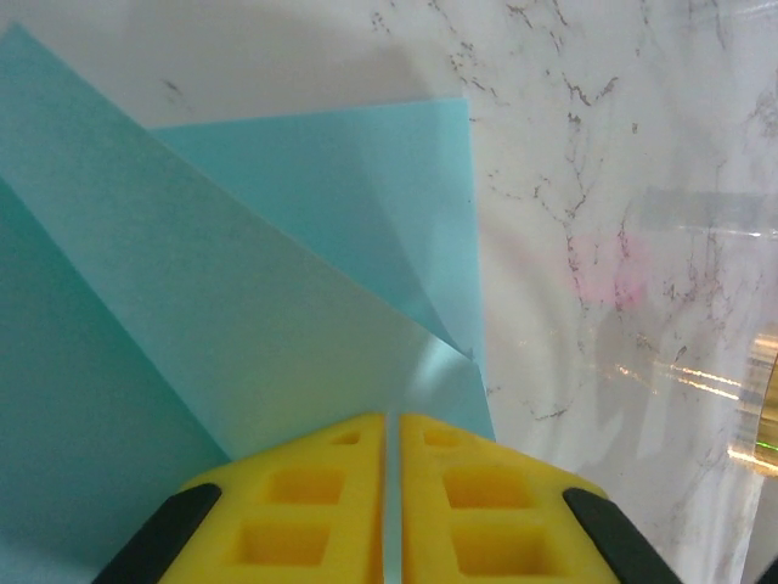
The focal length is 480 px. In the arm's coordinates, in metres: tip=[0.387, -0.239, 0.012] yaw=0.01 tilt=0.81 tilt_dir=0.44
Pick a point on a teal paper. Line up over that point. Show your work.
Teal paper: at (271, 346)
Where the gripper would land: (385, 434)
Gap right in the picture ≈ -0.025 m
Gap up in the picture ≈ 0.025 m
Picture right, in the arm's axes = (cos(yaw), sin(yaw)) = (cos(0.01), sin(0.01)) = (1.000, 0.010)
Picture up, in the arm's axes = (-sin(yaw), cos(yaw)) = (-0.010, 1.000)
Move = gap right × picture right + gap up × picture up = -0.025 × (1.000, 0.010) + 0.025 × (-0.010, 1.000) = (-0.025, 0.025) m
Target = tip + move = (0.387, -0.239) + (-0.025, 0.025) = (0.362, -0.214) m
Length of the move = √((-0.025)² + 0.025²) = 0.035 m
Lined up before the move (within 0.02 m)? 0.035 ≥ 0.02, so no
